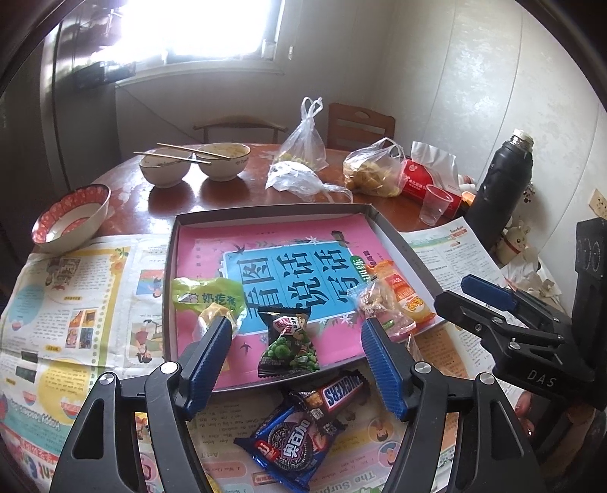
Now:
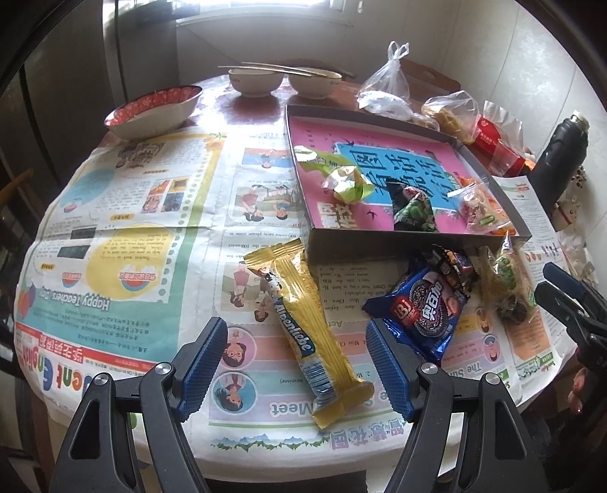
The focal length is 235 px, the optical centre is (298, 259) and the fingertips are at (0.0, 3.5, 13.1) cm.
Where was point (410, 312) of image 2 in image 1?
[269, 452]
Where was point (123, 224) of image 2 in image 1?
[55, 356]
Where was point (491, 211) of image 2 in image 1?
[392, 312]
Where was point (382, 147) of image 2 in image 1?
[276, 245]
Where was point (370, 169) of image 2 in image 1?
[255, 284]
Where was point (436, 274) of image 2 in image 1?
[302, 414]
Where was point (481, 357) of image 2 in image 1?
[374, 466]
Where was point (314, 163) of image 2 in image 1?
[185, 303]
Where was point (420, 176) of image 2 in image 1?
[314, 277]
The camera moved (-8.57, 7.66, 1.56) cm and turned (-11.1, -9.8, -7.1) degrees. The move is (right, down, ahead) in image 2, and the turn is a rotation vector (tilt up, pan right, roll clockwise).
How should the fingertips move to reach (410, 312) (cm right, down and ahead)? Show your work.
Same point in image 1: (269, 452)
Lens distortion: too large to triangulate
Depth ≈ 13.8 cm
Right of the camera ≈ 7.3 cm
Down from the camera ≈ 3.4 cm
Offset = (right, down, depth) - fingertips = (7.3, 3.4, 13.8) - (0.0, 3.5, 13.1) = (7.3, -0.1, 0.7) cm
If I closed now, would that point be between the fingertips? no
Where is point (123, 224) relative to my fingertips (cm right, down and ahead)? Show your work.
Same point in image 1: (55, 356)
Lens distortion: too large to triangulate
Depth ≈ 17.5 cm
Right of the camera ≈ -16.6 cm
Down from the camera ≈ -3.3 cm
Offset = (right, down, depth) - fingertips = (-16.6, -3.3, 17.5) - (0.0, 3.5, 13.1) = (-16.6, -6.8, 4.4) cm
If I closed now, would that point be between the fingertips? no
